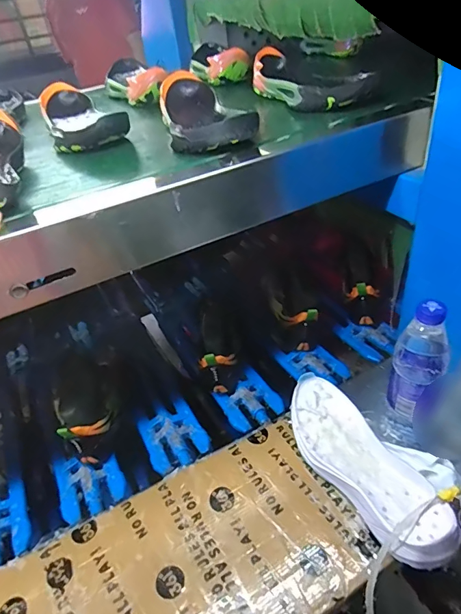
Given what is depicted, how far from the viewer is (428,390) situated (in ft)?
1.901

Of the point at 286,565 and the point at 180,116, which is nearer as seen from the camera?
the point at 286,565

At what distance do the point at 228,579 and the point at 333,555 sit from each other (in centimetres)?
12.7

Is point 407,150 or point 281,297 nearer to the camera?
point 407,150

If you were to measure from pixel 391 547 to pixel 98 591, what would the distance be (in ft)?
1.109

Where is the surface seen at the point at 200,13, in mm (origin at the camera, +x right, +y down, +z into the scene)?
(-74, -714, 1021)

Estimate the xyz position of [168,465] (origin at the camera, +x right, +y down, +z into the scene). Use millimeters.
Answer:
(-97, 250, 659)

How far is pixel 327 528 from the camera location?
521 millimetres

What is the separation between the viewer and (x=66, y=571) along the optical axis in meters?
0.517

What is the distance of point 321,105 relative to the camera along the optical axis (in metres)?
0.584

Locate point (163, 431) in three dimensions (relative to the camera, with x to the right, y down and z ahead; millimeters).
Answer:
(-113, 210, 705)

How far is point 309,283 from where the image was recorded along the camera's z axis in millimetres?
776

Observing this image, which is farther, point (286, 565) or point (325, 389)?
point (325, 389)

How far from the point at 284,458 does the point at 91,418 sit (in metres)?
0.294

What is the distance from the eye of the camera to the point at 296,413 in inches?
24.24

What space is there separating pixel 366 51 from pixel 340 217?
39.9 centimetres

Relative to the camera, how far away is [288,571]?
49.1cm

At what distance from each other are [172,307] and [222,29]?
2.354 ft

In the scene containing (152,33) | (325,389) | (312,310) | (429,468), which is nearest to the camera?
(429,468)

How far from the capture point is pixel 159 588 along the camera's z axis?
0.489 m

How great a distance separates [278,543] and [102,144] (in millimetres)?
573

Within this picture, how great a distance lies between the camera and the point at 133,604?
1.573ft

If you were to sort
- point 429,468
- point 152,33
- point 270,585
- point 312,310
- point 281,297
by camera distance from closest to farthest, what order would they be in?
1. point 270,585
2. point 429,468
3. point 312,310
4. point 281,297
5. point 152,33
